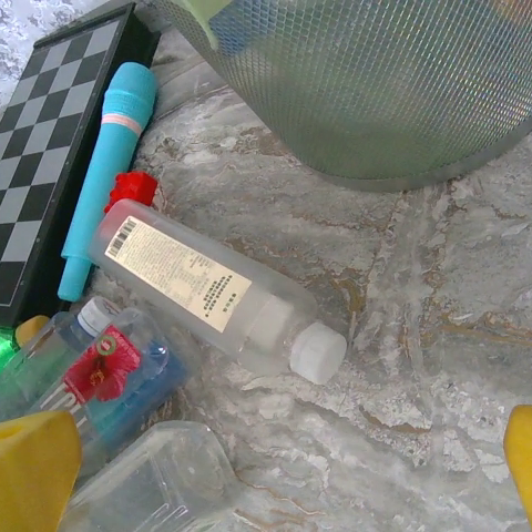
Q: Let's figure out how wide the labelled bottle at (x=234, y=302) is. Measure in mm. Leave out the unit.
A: 54
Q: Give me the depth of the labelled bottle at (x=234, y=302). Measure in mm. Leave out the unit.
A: 240
